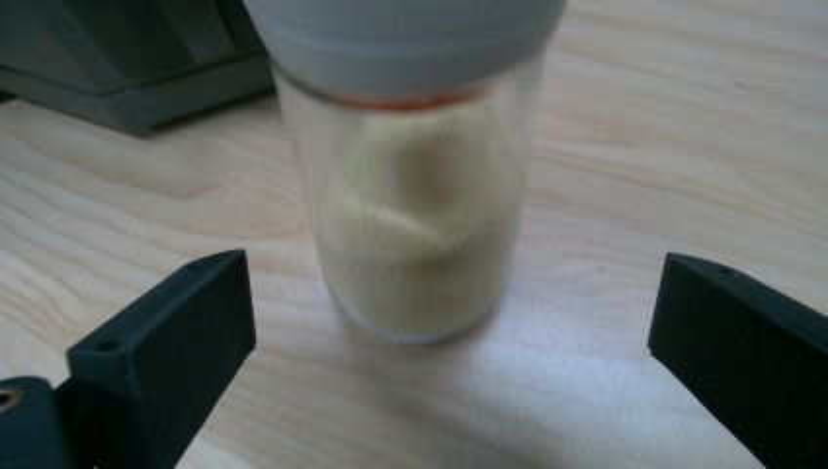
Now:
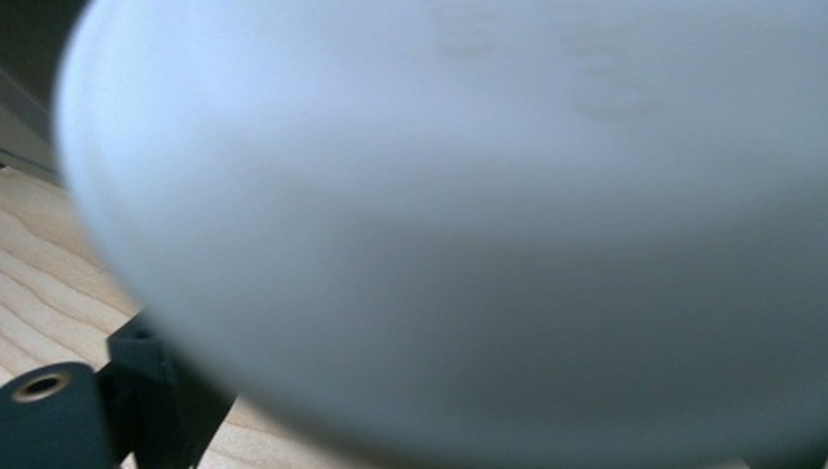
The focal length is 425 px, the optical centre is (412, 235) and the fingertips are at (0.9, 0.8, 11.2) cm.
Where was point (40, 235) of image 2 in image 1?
[46, 154]
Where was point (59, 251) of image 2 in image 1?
[66, 166]
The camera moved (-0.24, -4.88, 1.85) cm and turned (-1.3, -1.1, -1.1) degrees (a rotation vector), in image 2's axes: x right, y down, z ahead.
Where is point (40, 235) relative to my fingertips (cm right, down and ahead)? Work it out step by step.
Match in image 1: (46, 154)
Lens distortion: small
Corrected for the turn = (46, 154) rotated by (1.3, 1.1, 1.1) degrees = (60, 138)
Disparity in y = 138 - 235 = -97 px
Pixels from centre = 138 - 235 = -97 px
Depth = (focal length · move down - pixels from centre · move ahead) / disparity = (425 · (-4.88) - (-97) · 1.85) / (-97) = (-2074 - (-179.45)) / (-97) = -1894.55 / (-97) = 19.5 cm
Right of the camera ≈ -17.3 cm
Down from the camera ≈ 0.0 cm
From the fingertips = (right, down, depth) - fingertips = (-17.3, 0.0, 19.5) - (0.9, 0.8, 11.2) = (-18.2, -0.8, 8.3) cm
Would closing now pinch that exact spot? no
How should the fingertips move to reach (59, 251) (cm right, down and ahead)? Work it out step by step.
Match in image 1: (66, 166)
Lens distortion: small
Corrected for the turn = (66, 166) rotated by (1.3, 1.1, 1.1) degrees = (79, 151)
Disparity in y = 151 - 251 = -100 px
Pixels from centre = 151 - 235 = -84 px
Depth = (focal length · move down - pixels from centre · move ahead) / disparity = (425 · (-4.88) - (-84) · 1.85) / (-100) = (-2074 - (-155.4)) / (-100) = -1918.6 / (-100) = 19.2 cm
Right of the camera ≈ -16.1 cm
Down from the camera ≈ 0.7 cm
From the fingertips = (right, down, depth) - fingertips = (-16.1, 0.7, 19.2) - (0.9, 0.8, 11.2) = (-17.0, -0.1, 8.0) cm
Would closing now pinch that exact spot? no
